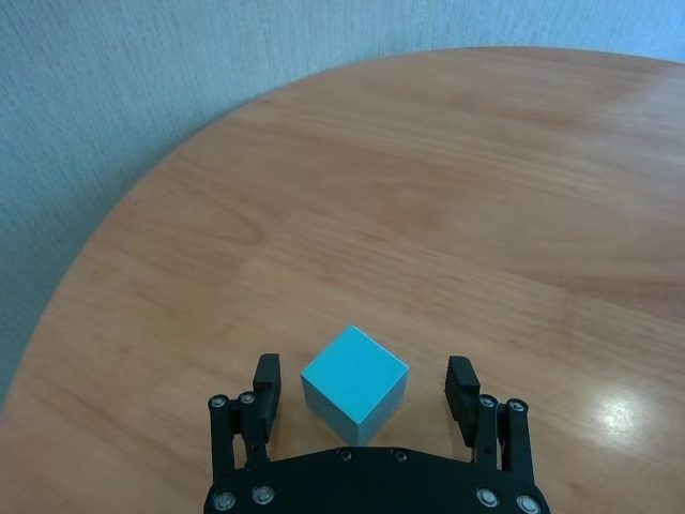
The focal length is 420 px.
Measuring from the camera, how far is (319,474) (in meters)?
0.102

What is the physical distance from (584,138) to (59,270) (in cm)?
42.9

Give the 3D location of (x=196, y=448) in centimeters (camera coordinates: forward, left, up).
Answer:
(17.2, 5.8, -7.7)

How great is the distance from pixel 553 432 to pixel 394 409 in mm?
66

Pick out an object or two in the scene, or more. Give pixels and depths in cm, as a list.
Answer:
- pale grey wall (119,86): 29.6 cm
- light blue block (354,383): 15.6 cm
- table (428,192): 27.3 cm

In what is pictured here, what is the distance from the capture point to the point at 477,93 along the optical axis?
1.156 feet

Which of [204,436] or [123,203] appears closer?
[204,436]

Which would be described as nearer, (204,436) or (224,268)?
(204,436)

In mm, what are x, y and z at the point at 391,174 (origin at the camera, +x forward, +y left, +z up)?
(286, -36, 59)

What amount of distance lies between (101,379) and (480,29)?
514mm

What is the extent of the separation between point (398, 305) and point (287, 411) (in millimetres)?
76

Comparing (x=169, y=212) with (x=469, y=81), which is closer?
(x=169, y=212)

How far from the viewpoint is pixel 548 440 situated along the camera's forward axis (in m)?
0.169

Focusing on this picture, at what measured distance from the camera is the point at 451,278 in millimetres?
225

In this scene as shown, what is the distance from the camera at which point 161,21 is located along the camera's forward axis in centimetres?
28.8

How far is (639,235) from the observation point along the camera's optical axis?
0.241m

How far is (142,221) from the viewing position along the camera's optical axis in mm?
265

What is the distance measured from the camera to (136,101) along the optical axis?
1.012 feet
